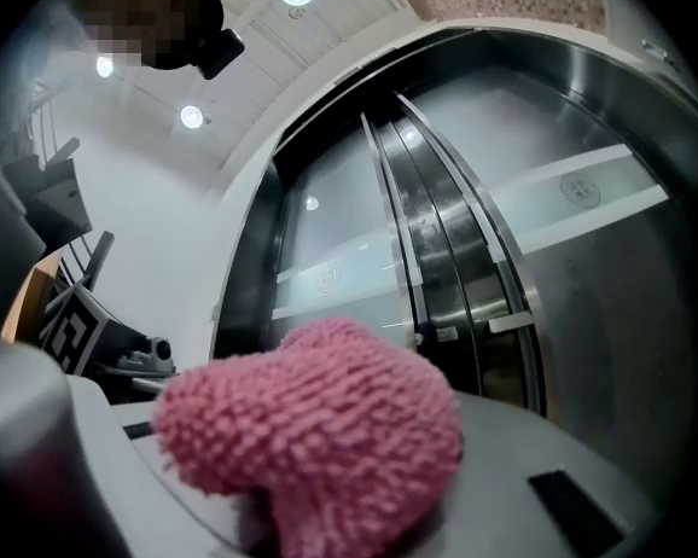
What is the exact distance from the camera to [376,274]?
57.0 centimetres

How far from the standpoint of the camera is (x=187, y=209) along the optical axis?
2.939 metres

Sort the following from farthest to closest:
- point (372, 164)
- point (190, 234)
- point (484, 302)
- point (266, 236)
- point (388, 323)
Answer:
point (190, 234) > point (266, 236) > point (372, 164) > point (388, 323) > point (484, 302)

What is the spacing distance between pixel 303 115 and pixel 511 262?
6.661 feet

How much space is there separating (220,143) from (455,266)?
5414 millimetres

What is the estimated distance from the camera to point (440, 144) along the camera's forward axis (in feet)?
1.619

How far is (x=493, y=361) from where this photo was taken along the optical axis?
0.299 m

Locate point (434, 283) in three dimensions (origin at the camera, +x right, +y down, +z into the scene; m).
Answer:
(0.216, 0.011, 0.437)

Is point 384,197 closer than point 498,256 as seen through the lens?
No

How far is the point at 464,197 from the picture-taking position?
1.493ft

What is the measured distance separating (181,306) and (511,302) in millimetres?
3972

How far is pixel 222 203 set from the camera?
313.3 cm

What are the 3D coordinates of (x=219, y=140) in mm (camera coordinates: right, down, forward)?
(-3076, -3292, 3140)

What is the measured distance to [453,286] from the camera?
40.6 cm

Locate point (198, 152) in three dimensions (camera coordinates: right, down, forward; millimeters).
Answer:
(-3730, -3145, 3190)

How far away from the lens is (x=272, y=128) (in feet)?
9.285

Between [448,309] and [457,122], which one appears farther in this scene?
[457,122]

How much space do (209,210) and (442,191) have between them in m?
4.569

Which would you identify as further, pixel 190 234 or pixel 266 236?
pixel 190 234

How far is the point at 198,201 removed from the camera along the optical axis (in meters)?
3.163

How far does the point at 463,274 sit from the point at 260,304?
0.896m

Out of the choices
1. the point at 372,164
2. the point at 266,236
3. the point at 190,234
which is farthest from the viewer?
the point at 190,234

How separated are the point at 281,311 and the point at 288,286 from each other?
0.117 m
